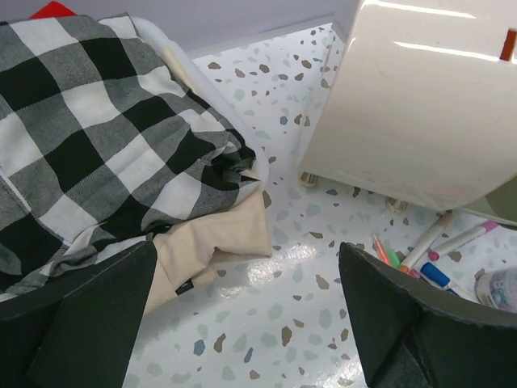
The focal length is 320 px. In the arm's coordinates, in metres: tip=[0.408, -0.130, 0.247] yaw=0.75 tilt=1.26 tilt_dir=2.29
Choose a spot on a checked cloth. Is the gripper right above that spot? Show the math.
Checked cloth: at (115, 155)
Where the gripper would land: (236, 300)
Gap right in the picture ≈ -0.109 m
Gap up in the picture ≈ 0.104 m
Picture right, in the arm's axes = (cos(yaw), sin(yaw)) = (cos(0.75), sin(0.75)) = (0.732, 0.682)
Picture up, in the arm's axes = (-sin(yaw), cos(yaw)) = (-0.682, 0.732)
Move = gap right × picture right + gap up × picture up = -0.109 × (0.732, 0.682) + 0.104 × (-0.682, 0.732) = (-0.151, 0.002) m
Target = tip + move = (0.408, -0.130) + (-0.151, 0.002) = (0.257, -0.128) m
Distance to move = √((-0.151)² + 0.002²) = 0.151 m
Lined up (within 0.02 m)? 0.151 ≥ 0.02, so no
